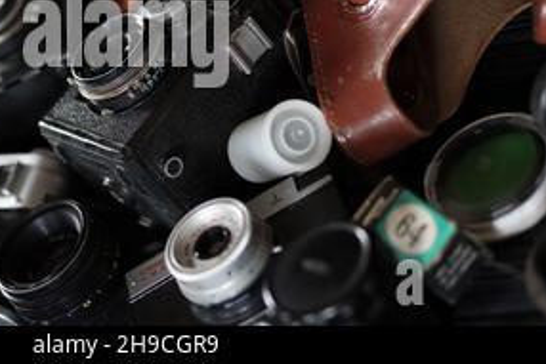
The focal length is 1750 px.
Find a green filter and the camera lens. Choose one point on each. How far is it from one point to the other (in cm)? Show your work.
Green filter: at (491, 170), depth ≈ 73.4 cm
Camera lens: at (58, 265), depth ≈ 76.6 cm
Offset across the image ≈ 18.8 cm
Depth offset = 76.6 − 73.4 = 3.2 cm
Distance = √(offset across the image² + depth offset²) = √(18.8² + 3.2²) = 19.1 cm
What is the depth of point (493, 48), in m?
0.78
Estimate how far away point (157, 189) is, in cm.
76.6
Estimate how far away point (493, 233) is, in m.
0.71
